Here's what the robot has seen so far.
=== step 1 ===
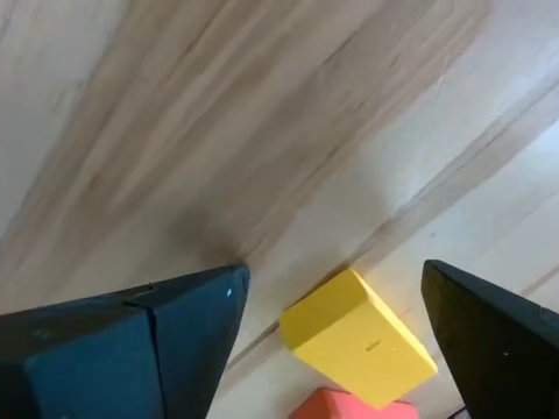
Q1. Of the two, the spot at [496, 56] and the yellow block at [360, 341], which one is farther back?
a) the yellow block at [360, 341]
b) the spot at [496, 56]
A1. a) the yellow block at [360, 341]

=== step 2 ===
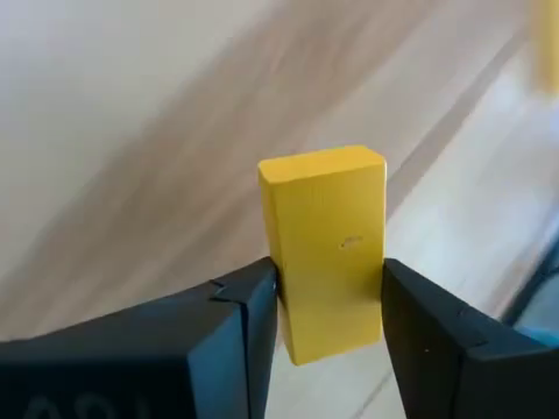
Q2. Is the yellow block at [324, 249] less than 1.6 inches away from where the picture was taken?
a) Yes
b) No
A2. b) No

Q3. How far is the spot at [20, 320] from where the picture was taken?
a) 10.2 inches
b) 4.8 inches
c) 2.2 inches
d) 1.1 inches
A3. b) 4.8 inches

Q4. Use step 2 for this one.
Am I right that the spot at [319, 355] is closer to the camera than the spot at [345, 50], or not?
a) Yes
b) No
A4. a) Yes

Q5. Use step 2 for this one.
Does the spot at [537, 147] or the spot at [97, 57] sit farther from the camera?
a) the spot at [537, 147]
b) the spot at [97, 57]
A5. a) the spot at [537, 147]

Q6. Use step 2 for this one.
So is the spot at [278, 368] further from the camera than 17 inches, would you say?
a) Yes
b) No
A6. b) No

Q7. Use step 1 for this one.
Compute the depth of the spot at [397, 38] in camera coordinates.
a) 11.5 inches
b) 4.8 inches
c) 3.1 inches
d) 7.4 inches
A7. c) 3.1 inches

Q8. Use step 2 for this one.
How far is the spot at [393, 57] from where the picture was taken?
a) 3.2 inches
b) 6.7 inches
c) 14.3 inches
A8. b) 6.7 inches

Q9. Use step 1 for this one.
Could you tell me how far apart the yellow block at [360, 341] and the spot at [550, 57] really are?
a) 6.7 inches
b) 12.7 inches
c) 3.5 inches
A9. c) 3.5 inches

